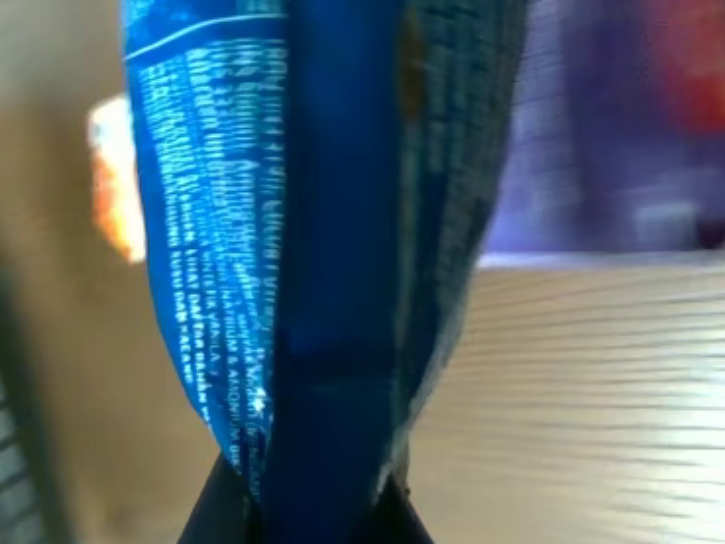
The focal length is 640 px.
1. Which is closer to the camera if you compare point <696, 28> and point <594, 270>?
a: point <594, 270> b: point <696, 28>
b
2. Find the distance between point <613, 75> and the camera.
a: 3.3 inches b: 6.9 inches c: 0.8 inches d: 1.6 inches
b
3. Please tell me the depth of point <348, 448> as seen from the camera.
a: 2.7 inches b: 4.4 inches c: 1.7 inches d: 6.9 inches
a
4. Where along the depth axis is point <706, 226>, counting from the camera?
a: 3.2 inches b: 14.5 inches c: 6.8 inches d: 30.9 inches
c
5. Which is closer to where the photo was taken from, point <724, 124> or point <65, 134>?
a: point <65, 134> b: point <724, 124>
b
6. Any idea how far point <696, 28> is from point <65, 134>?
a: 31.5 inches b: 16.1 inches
b
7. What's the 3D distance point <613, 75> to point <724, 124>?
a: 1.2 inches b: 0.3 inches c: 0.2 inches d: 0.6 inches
a
